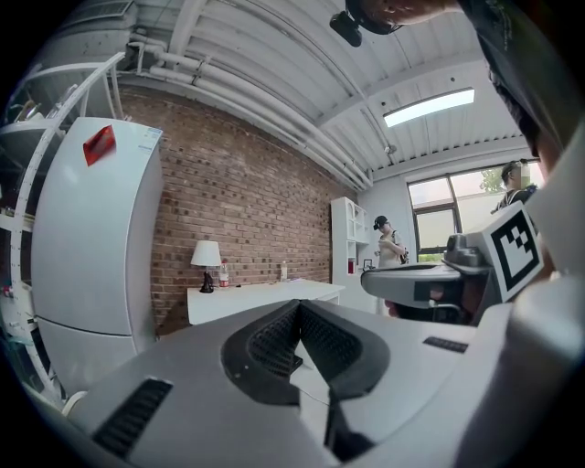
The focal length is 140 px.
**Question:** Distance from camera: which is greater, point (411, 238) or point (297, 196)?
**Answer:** Looks like point (411, 238).

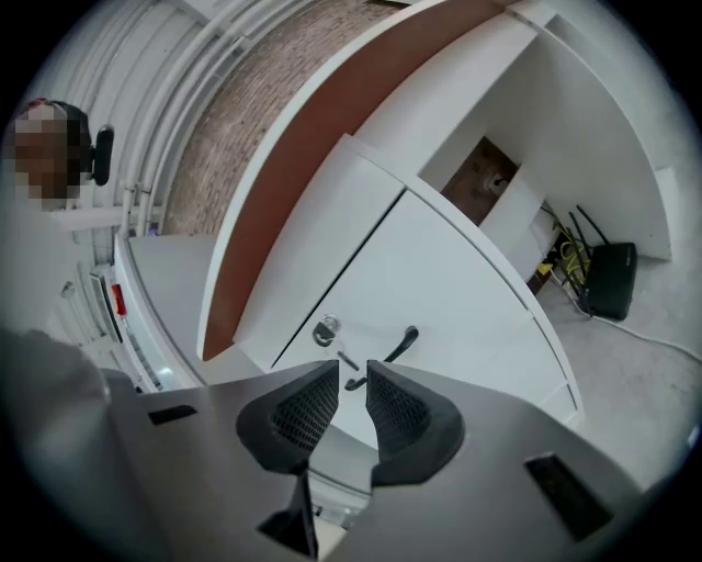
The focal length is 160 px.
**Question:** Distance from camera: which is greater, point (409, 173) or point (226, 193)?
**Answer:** Looks like point (226, 193).

